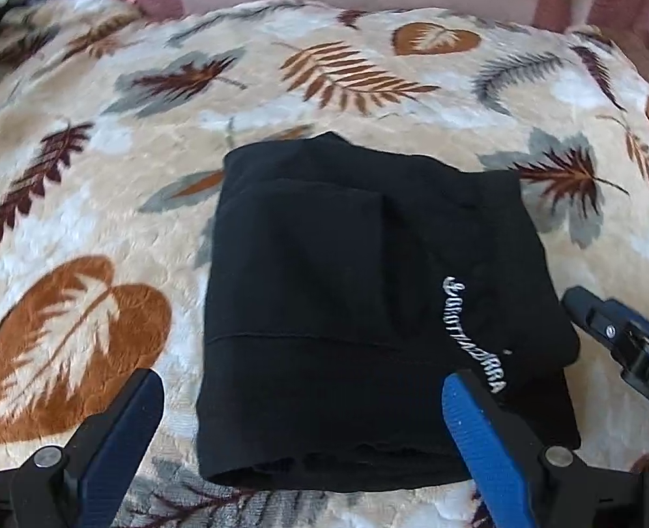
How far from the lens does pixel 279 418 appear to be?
0.132m

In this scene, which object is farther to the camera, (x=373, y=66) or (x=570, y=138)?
(x=373, y=66)

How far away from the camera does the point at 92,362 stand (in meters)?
0.191

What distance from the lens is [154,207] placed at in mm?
264

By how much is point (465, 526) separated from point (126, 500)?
0.545 ft

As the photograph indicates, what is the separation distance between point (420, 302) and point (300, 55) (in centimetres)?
34.2

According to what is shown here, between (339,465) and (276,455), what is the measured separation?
48 millimetres

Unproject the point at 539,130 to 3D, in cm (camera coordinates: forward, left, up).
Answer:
(34.4, -21.7, 13.2)

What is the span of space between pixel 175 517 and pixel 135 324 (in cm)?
11.0

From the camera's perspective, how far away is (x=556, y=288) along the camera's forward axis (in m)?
0.236

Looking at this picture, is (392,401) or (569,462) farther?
(392,401)

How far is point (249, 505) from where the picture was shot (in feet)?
0.520

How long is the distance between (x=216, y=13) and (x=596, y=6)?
714mm

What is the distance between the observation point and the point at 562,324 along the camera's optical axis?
175mm

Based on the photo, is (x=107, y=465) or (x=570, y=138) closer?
(x=107, y=465)

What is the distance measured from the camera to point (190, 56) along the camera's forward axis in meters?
0.406

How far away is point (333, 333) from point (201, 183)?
0.177 m

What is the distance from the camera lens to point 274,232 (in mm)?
179

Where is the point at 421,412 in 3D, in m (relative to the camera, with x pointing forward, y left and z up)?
(0.145, -0.038, -0.057)

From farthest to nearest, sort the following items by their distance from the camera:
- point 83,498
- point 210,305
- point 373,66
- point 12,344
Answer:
1. point 373,66
2. point 12,344
3. point 210,305
4. point 83,498

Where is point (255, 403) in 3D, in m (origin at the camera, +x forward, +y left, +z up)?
(0.134, 0.024, -0.049)

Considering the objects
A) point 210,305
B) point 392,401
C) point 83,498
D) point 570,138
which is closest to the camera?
point 83,498

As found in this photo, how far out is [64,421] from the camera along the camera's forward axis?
0.556 ft
